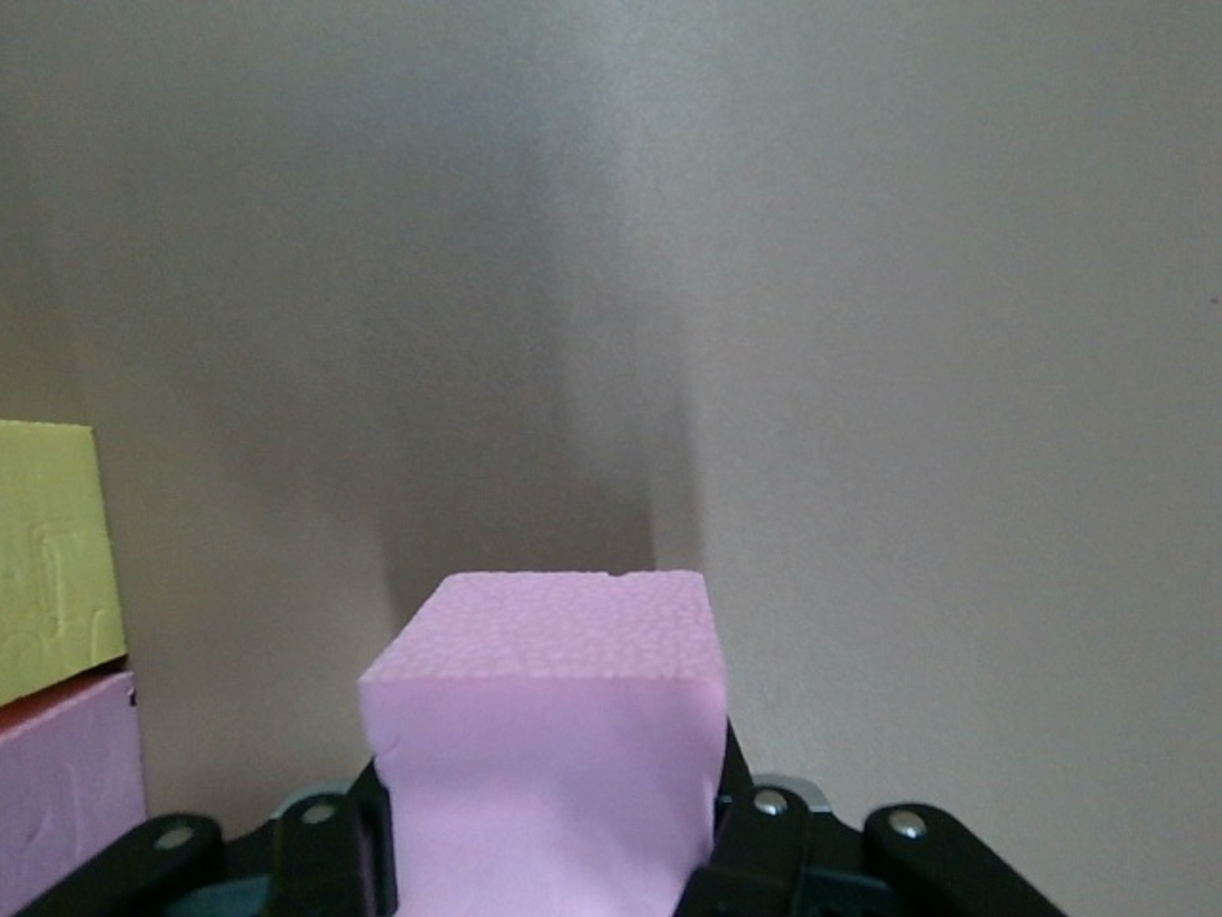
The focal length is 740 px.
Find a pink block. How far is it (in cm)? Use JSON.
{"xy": [67, 784], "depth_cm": 17.4}
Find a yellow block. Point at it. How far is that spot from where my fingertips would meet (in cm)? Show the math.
Where the fingertips would meet: pixel (566, 730), depth ≈ 16.4 cm
Yellow block: pixel (48, 554), depth ≈ 17.9 cm
Forward = object depth − fingertip depth = 17.9 − 16.4 = 1.5 cm
Right of the fingertips ≈ -12.8 cm
Down from the fingertips ≈ -3.7 cm
Distance = √(forward² + right² + down²) = √(1.5² + (-12.8)² + (-3.7)²) = 13.4 cm
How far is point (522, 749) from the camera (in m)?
0.115
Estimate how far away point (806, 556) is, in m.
0.213
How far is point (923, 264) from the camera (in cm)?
21.3
